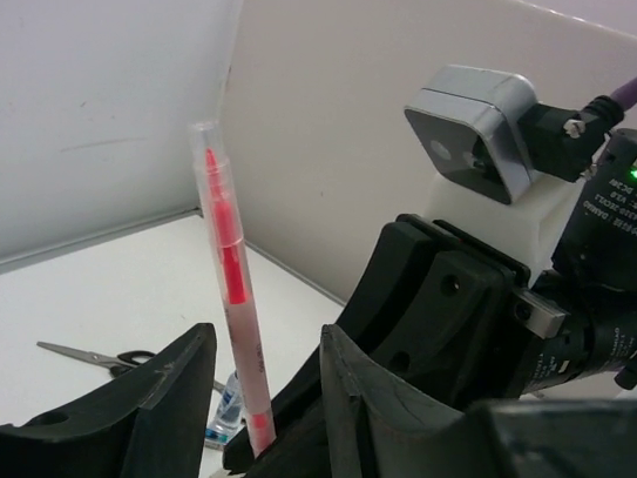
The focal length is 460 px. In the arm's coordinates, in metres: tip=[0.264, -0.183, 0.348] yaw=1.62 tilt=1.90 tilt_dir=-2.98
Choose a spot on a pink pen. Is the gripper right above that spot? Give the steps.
Pink pen: pixel (211, 161)
Where the gripper would land: (222, 447)
Gap right in the picture ~ -0.029 m
Gap up in the picture ~ -0.003 m
Picture right, in the arm's axes = (cos(yaw), sin(yaw)) = (cos(1.62), sin(1.62)) = (-0.049, 0.999)
Picture up, in the arm's axes = (-sin(yaw), cos(yaw)) = (-0.999, -0.049)
Move = gap right * picture right + gap up * picture up = -0.029 * (-0.049, 0.999) + (-0.003) * (-0.999, -0.049) = (0.004, -0.029) m
Target = tip + move = (0.264, -0.183) + (0.004, -0.029) = (0.268, -0.212) m
Length of the move = sqrt(0.004**2 + (-0.029)**2) = 0.029 m
Lined up (within 0.02 m)? 0.029 >= 0.02, so no
